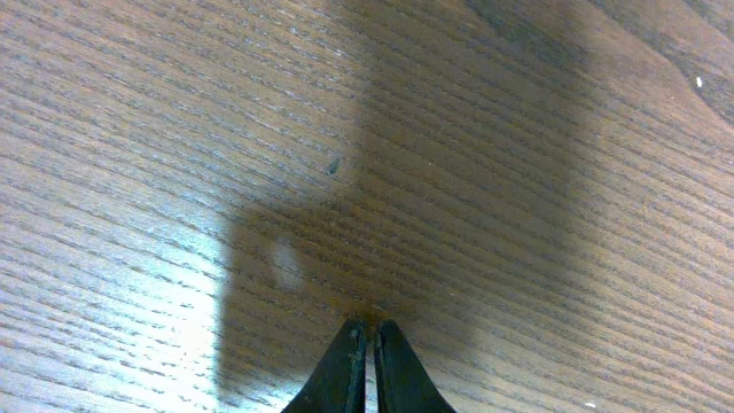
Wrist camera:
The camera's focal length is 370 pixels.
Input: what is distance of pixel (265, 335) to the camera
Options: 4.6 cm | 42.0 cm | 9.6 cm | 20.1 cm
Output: 9.6 cm
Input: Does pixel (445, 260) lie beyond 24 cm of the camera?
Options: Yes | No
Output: No
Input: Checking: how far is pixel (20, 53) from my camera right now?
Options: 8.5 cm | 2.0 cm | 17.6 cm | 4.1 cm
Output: 8.5 cm
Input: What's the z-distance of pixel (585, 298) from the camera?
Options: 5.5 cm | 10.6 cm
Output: 10.6 cm
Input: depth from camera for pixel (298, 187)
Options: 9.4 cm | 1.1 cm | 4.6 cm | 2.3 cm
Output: 9.4 cm
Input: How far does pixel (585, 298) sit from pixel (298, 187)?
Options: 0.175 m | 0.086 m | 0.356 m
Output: 0.086 m
